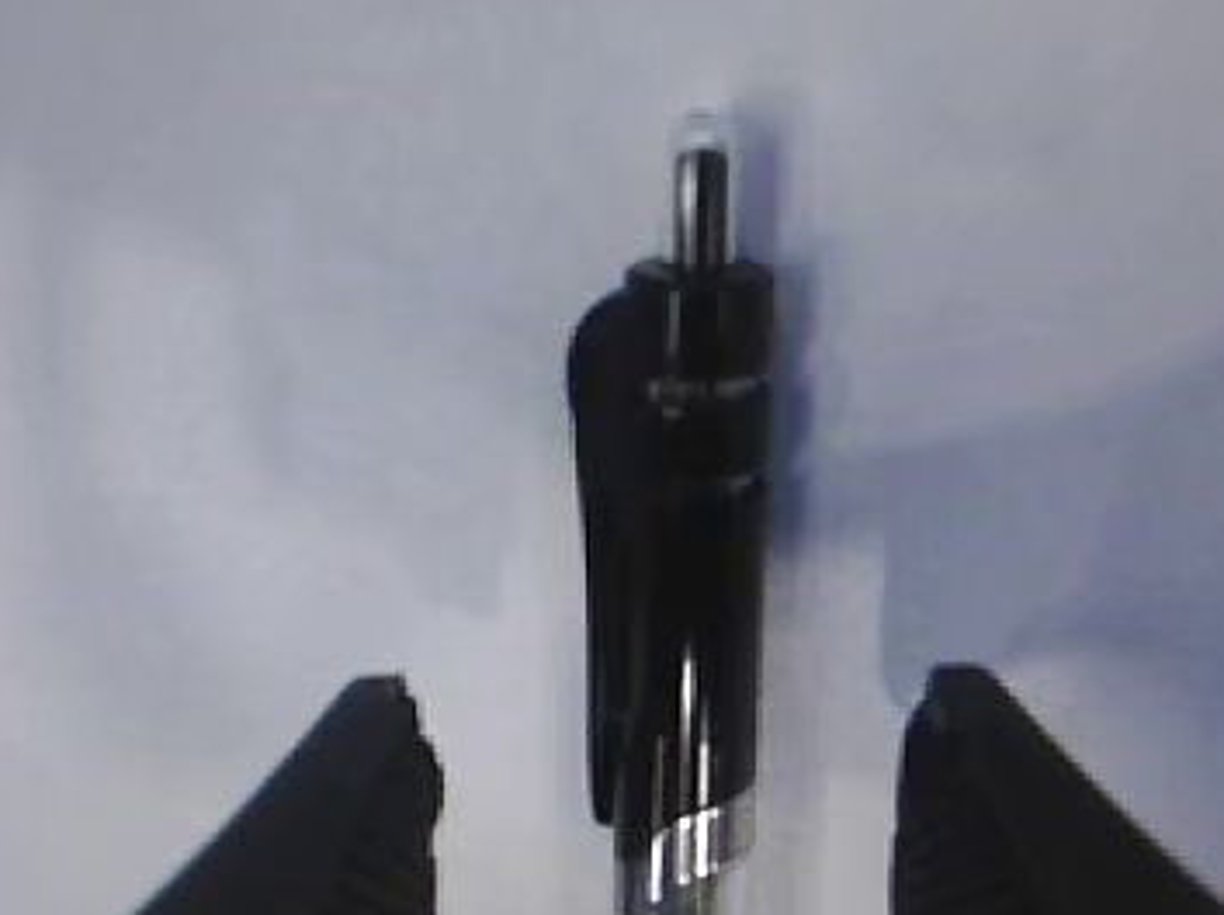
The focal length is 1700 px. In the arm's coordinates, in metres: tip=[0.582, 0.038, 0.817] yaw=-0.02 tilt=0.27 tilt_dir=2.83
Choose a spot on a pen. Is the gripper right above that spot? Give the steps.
Pen: at (677, 739)
Where the gripper would land: (687, 643)
Error right in the picture ≈ 0.000 m
Error up in the picture ≈ -0.008 m
Picture right, in the arm's axes = (cos(yaw), sin(yaw)) = (cos(-0.02), sin(-0.02)) = (1.000, -0.020)
Picture up, in the arm's axes = (-sin(yaw), cos(yaw)) = (0.020, 1.000)
Move = error right · picture right + error up · picture up = 0.000 · (1.000, -0.020) + (-0.008) · (0.020, 1.000) = (0.000, -0.008) m
Target = tip + move = (0.582, 0.038) + (0.000, -0.008) = (0.582, 0.030) m
Length of the move = √(0.000² + (-0.008)²) = 0.008 m
Lined up (within 0.02 m)? 0.008 < 0.02, so yes
